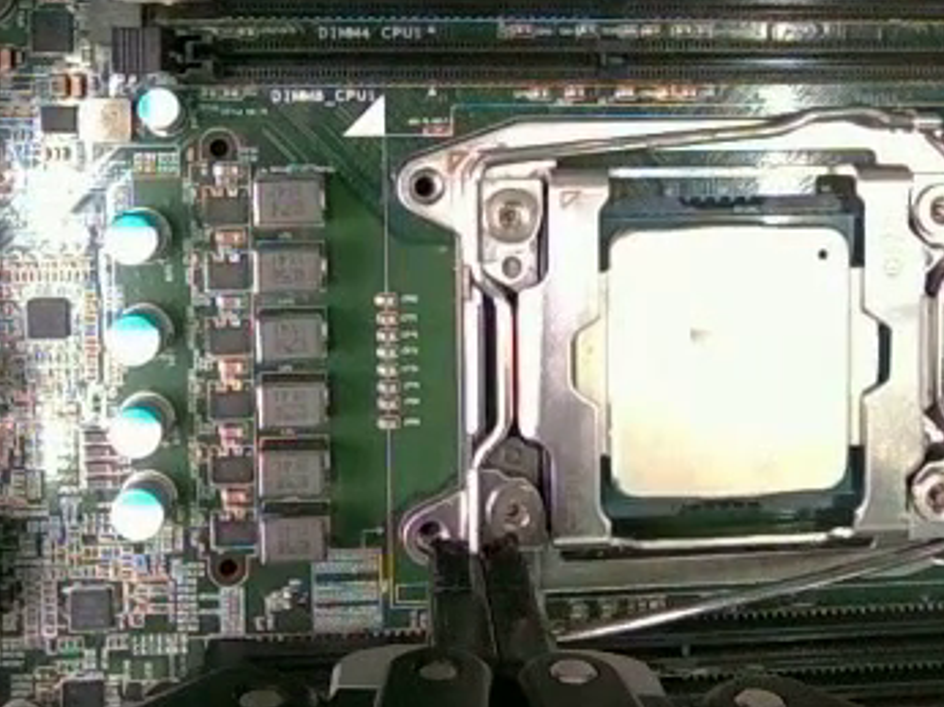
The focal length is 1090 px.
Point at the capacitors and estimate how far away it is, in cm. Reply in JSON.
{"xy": [135, 339], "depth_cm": 16.3}
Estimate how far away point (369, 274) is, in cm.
17.4
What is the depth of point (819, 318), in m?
0.171
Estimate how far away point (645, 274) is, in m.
0.169
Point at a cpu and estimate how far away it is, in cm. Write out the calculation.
Position in the image: (727, 367)
Edge pixels: (724, 225), (724, 498)
Size in pixels = 498 − 225 = 273 px
Physical size ≈ 4.4 cm
Depth = focal length × physical size / size in pixels = 1090 × 4.4 / 273 = 17.6 cm
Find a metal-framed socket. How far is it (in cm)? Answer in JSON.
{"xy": [514, 372], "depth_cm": 17.1}
